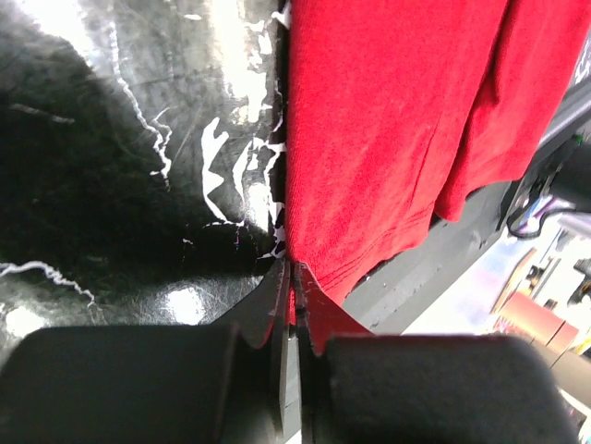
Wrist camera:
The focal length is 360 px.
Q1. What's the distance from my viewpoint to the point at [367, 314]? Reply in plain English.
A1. The distance from the camera to the point at [367, 314] is 24.1 cm.

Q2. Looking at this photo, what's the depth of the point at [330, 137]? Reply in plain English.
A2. The point at [330, 137] appears at a camera distance of 12.1 cm.

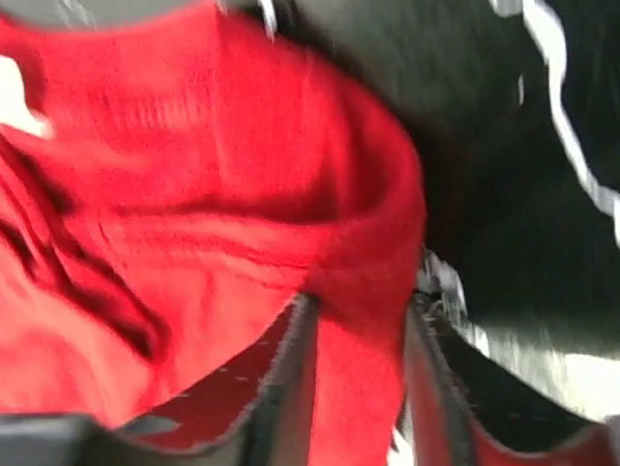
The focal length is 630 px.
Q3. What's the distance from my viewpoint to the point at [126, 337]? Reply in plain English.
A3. The distance from the camera to the point at [126, 337] is 19.7 cm.

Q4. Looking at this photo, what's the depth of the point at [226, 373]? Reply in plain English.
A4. The point at [226, 373] appears at a camera distance of 9.8 cm.

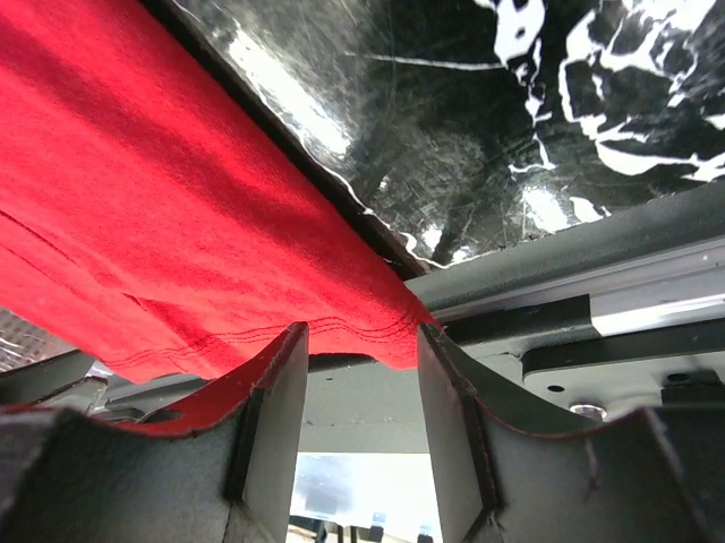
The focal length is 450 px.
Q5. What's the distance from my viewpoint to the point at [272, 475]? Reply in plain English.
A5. The distance from the camera to the point at [272, 475] is 9.6 cm.

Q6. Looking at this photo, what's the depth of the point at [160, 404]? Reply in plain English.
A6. The point at [160, 404] appears at a camera distance of 38.3 cm.

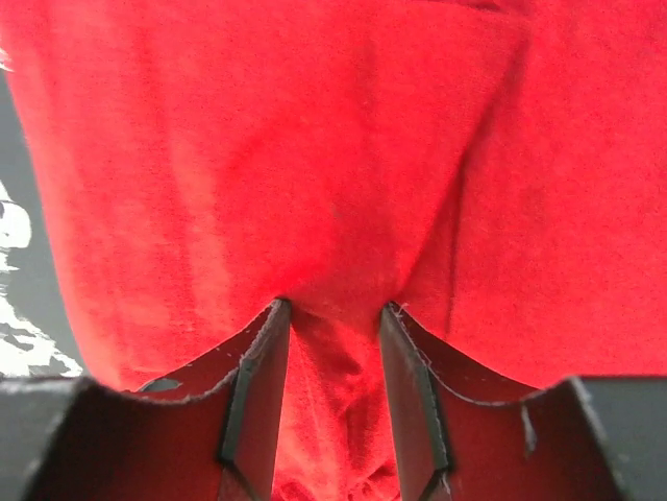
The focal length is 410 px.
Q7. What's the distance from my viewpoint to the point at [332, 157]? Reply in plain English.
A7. The distance from the camera to the point at [332, 157] is 13.1 cm.

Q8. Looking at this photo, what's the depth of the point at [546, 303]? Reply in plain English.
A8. The point at [546, 303] appears at a camera distance of 14.5 cm.

